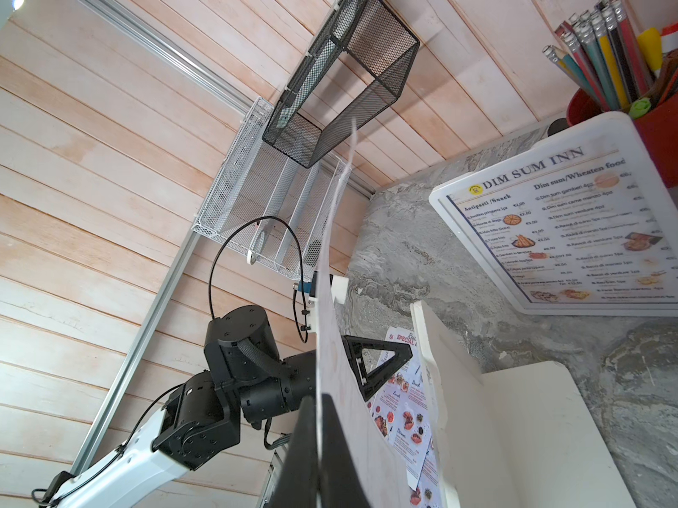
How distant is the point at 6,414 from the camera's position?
0.53 m

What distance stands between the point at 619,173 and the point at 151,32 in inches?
36.19

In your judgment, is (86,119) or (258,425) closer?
(258,425)

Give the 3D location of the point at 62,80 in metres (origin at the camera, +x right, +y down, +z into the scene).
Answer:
(-0.632, -0.371, 0.599)

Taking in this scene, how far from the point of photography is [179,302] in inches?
27.08

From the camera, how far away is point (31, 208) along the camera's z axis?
1.855 feet

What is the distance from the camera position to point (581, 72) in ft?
1.07

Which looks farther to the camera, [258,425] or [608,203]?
[258,425]

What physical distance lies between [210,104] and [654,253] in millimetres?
879

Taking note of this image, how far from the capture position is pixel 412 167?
0.79m

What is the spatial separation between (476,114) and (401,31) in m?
0.24

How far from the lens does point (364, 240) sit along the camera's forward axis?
86.7 cm

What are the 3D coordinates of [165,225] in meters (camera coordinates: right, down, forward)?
(-0.442, -0.068, 0.687)

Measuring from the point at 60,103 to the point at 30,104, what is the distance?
0.05 m

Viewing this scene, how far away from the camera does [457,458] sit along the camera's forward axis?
0.22 m

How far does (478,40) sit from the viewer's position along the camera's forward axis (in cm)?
47.6

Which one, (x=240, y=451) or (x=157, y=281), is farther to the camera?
(x=240, y=451)
